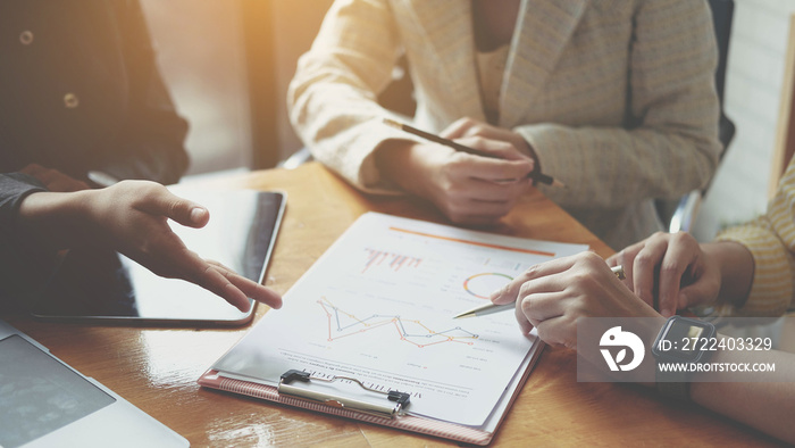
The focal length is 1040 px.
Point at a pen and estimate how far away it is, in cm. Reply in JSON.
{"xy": [466, 150], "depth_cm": 102.7}
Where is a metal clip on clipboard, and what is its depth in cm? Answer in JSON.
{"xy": [340, 399], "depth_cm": 72.5}
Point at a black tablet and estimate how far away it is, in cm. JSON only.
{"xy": [169, 297], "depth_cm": 86.0}
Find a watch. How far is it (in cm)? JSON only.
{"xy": [680, 354], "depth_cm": 75.4}
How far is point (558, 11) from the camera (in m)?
1.13
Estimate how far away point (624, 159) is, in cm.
112.3
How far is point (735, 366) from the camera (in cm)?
75.5
